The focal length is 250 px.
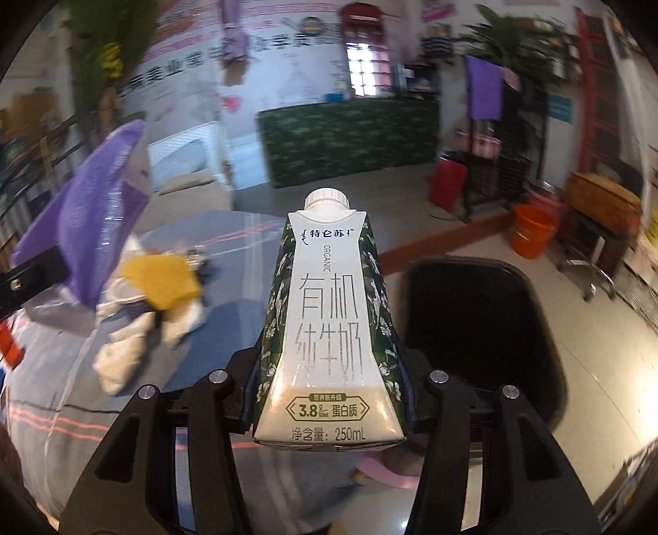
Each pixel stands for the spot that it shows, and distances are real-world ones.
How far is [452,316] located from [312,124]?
6.987ft

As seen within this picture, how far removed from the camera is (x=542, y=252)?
1184 millimetres

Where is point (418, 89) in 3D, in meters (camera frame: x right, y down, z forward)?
(0.928, -1.913, 2.132)

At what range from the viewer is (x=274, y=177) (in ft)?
7.190

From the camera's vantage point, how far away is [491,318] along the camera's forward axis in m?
0.354

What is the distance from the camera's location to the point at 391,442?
6.1 cm

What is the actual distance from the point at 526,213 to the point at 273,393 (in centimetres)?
176.8

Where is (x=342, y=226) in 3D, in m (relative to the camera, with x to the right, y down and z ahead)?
(0.005, -0.020, 0.123)

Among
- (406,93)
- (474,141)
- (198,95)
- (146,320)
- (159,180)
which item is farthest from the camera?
(406,93)

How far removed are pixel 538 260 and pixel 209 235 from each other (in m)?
1.669

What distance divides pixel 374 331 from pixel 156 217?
5.207 ft

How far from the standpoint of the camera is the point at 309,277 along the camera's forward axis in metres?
0.099

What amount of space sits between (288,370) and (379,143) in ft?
8.379

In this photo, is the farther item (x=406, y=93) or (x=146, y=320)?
(x=406, y=93)

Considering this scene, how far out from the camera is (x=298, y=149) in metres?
2.093

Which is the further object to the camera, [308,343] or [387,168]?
[387,168]

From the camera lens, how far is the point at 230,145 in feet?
7.373

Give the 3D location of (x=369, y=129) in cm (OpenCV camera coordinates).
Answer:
(35.5, -132.1, 215.1)

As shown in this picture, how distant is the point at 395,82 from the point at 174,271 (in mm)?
2879

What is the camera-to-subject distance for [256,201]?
208.5cm

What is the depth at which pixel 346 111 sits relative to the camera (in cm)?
201.0

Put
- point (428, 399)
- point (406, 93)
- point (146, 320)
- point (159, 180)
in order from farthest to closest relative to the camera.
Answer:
1. point (406, 93)
2. point (159, 180)
3. point (146, 320)
4. point (428, 399)
